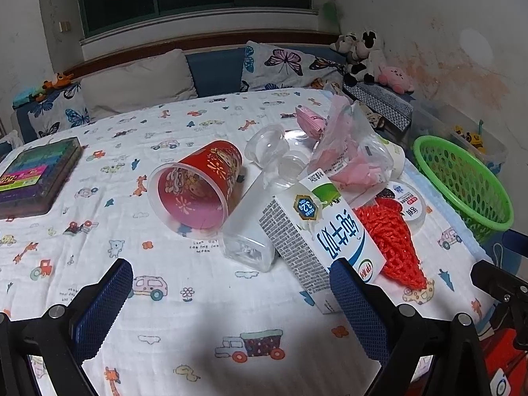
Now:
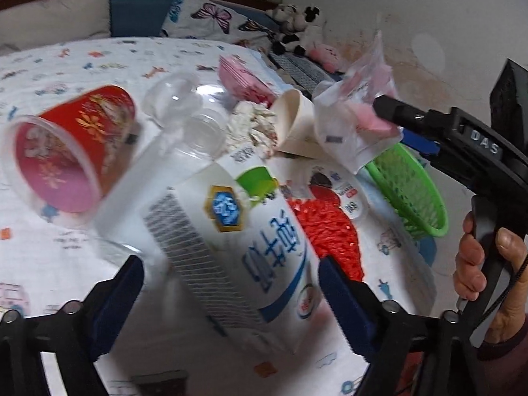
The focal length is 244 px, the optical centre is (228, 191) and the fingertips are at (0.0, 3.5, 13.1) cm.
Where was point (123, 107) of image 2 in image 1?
[233, 155]
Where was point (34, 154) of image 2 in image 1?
[171, 191]
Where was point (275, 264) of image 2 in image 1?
[340, 242]
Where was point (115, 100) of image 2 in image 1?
[227, 151]
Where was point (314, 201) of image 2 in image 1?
[373, 206]
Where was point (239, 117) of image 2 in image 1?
[317, 153]
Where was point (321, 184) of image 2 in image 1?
[386, 196]
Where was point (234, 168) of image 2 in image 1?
[310, 185]
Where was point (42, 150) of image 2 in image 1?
[176, 188]
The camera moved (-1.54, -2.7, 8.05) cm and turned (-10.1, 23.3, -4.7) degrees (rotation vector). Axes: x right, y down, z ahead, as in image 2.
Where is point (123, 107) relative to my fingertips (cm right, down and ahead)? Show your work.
In image 1: (233, 155)
Lens distortion: too large to triangulate
Estimated depth: about 18.9 cm
Right of the camera: about -9.1 cm
Down from the camera: about -7.3 cm
Offset = (right, down, depth) - fingertips = (-9.1, -7.3, 18.9) - (0.0, 3.5, 13.1) = (-9.1, -10.8, 5.8) cm
Between the fingers? no
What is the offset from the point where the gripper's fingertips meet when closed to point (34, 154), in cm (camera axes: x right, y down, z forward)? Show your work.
In image 1: (171, 191)
Lens distortion: too large to triangulate
Estimated depth: about 14.9 cm
Right of the camera: about -15.7 cm
Down from the camera: about -3.0 cm
Offset = (right, down, depth) - fingertips = (-15.7, -3.0, 14.9) - (0.0, 3.5, 13.1) = (-15.7, -6.5, 1.8) cm
Between the fingers? no
